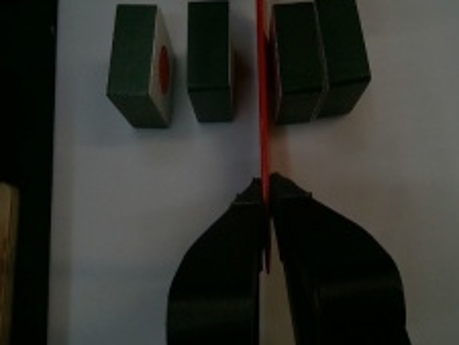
Prompt: Quick check: width of the sushi roll? Answer in centimetres. Answer in JSON.
Response: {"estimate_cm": 2.0}

